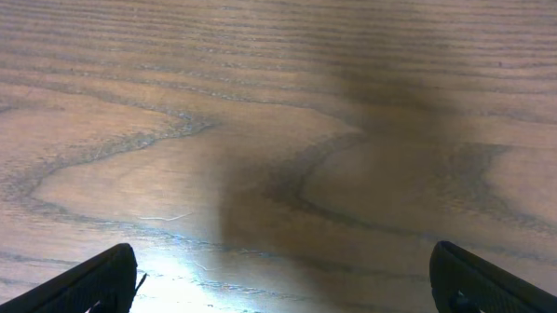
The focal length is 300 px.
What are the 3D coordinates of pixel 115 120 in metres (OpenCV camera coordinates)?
(-0.089, -0.020, 0.165)

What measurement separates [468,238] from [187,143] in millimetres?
155

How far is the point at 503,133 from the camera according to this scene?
0.165m

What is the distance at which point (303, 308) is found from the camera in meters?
0.148

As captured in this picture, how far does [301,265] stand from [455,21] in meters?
0.167

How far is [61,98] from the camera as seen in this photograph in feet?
0.547

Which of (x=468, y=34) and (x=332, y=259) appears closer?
(x=332, y=259)

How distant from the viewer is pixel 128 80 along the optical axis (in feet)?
0.554

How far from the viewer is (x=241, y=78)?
0.556 ft

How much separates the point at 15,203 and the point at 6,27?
0.339 ft

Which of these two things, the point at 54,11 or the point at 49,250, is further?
the point at 54,11

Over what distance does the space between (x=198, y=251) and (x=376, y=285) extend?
0.091 metres

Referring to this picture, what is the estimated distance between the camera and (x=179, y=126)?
0.539 feet

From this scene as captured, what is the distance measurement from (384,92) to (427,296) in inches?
4.27

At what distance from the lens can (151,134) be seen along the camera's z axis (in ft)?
0.536

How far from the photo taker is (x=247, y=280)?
0.150 meters

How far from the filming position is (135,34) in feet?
0.571

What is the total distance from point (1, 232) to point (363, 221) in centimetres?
18.6

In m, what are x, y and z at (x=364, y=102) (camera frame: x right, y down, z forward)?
(0.048, -0.030, 0.168)

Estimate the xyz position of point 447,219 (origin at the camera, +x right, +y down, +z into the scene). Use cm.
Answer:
(8.8, 3.3, 15.6)
